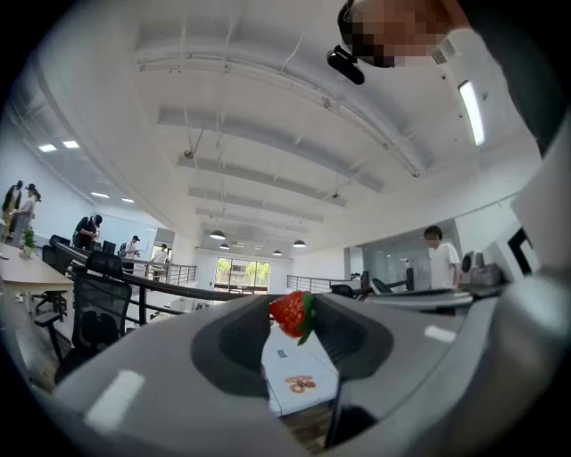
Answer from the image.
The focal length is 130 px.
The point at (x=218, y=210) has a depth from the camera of 536 cm.
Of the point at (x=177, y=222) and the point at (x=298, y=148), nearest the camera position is the point at (x=298, y=148).
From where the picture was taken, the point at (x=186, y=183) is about 377 cm away.
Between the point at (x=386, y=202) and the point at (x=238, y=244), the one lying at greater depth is the point at (x=238, y=244).
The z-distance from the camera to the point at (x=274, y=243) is 758 cm.
